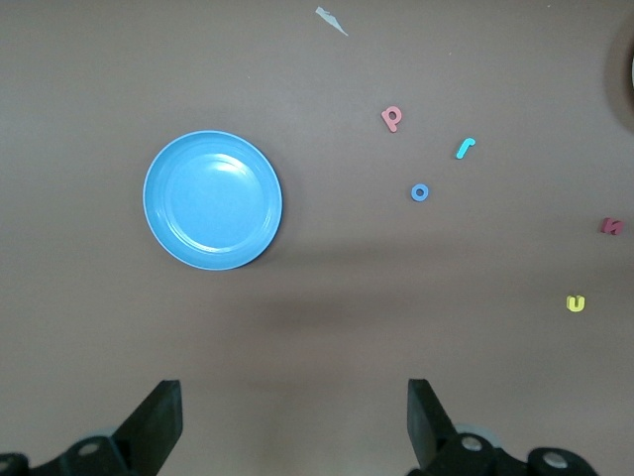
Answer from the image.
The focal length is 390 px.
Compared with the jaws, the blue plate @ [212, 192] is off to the left.
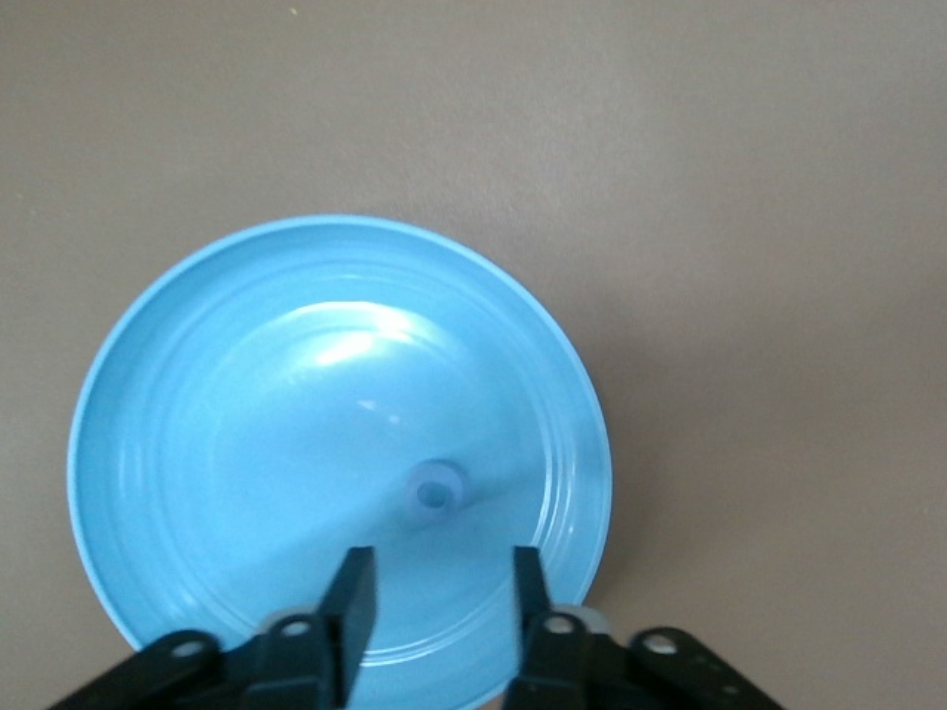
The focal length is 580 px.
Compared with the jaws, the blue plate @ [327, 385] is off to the left.
